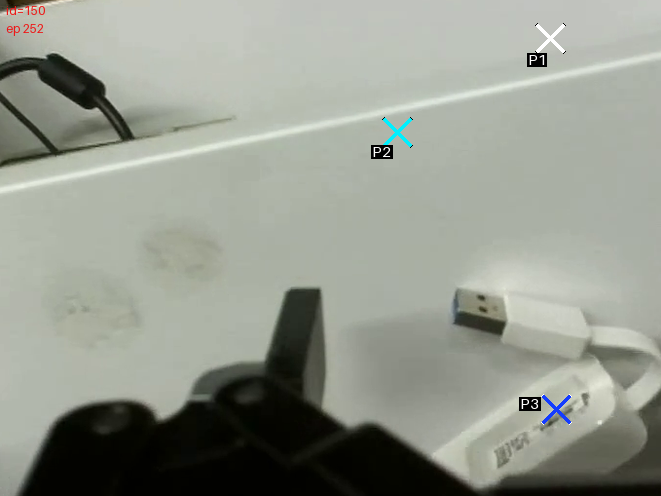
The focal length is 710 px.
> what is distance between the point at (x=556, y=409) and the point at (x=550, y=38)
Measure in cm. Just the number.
33.3
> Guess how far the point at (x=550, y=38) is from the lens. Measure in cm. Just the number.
45.2
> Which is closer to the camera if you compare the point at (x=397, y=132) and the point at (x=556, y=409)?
point at (x=397, y=132)
